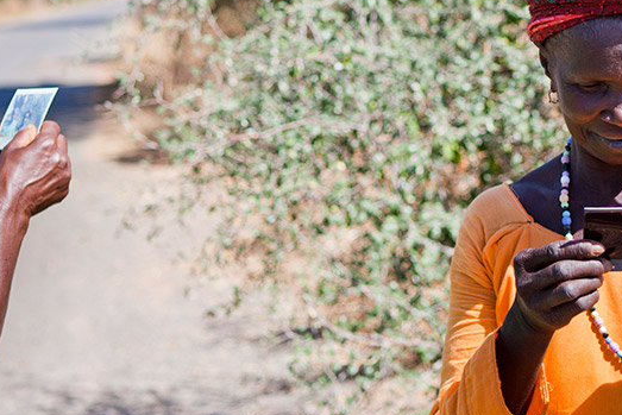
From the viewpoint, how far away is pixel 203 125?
3.60 meters

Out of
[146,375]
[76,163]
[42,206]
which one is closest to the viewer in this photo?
[42,206]

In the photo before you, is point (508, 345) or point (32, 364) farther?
point (32, 364)

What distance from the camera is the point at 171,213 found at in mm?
7773

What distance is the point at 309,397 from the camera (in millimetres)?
3794

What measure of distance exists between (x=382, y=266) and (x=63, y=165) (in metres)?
1.46

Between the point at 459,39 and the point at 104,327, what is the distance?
159 inches

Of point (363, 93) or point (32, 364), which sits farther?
point (32, 364)

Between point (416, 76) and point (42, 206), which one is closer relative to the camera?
point (42, 206)

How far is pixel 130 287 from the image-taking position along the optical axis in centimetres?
761

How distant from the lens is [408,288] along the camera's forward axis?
3435 millimetres

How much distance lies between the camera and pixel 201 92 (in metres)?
3.59

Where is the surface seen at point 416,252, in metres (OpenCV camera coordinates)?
(0.31, 0.13, 3.36)

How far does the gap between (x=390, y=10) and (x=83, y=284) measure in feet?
15.4

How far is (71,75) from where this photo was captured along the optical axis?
19304 mm

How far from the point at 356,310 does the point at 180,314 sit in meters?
3.24

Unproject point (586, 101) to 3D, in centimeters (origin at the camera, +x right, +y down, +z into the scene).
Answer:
(40, -15, 163)

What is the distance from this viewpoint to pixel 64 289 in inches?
300

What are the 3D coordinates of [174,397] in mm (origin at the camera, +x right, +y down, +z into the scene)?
(-670, 932, 5729)

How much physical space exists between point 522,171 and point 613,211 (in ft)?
6.77

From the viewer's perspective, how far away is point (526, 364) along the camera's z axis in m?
1.58

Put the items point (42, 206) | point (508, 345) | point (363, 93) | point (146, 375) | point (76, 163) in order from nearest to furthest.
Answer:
point (508, 345)
point (42, 206)
point (363, 93)
point (146, 375)
point (76, 163)

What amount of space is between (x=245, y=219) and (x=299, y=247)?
20 centimetres
